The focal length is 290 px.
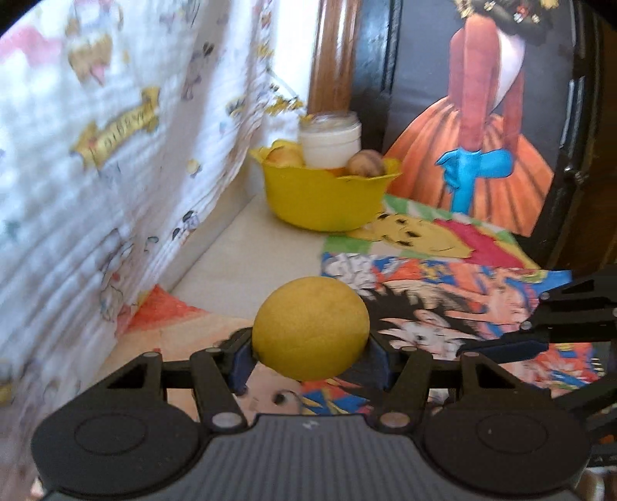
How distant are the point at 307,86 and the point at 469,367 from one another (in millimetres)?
512

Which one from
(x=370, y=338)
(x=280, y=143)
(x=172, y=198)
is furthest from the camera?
(x=280, y=143)

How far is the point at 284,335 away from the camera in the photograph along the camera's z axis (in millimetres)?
121

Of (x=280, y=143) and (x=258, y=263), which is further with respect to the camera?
(x=280, y=143)

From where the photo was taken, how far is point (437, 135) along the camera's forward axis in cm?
65.0

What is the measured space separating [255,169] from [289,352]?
36.8 centimetres

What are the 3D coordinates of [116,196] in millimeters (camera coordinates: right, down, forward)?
(-102, -37, 121)

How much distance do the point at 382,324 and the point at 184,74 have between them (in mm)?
265

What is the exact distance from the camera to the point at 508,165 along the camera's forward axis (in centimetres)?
65.9

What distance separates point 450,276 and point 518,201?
0.667 meters

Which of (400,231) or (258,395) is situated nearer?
(258,395)

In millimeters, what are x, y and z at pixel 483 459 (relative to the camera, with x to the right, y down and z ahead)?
(34, 38, 39)

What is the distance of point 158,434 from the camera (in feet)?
0.157

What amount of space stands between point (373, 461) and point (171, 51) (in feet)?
0.679

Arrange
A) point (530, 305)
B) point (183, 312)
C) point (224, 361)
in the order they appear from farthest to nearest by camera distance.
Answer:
point (530, 305)
point (183, 312)
point (224, 361)

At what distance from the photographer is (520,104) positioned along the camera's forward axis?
55.0cm

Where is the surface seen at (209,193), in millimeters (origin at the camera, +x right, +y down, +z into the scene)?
(-95, -69, 252)

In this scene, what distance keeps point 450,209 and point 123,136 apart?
32.61 inches

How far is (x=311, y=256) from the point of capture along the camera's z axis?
34.3 centimetres

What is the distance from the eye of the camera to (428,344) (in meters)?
0.239

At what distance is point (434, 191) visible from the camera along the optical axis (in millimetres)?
737

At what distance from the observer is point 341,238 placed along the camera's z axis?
0.390 metres

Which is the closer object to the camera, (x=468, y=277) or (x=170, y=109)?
(x=170, y=109)
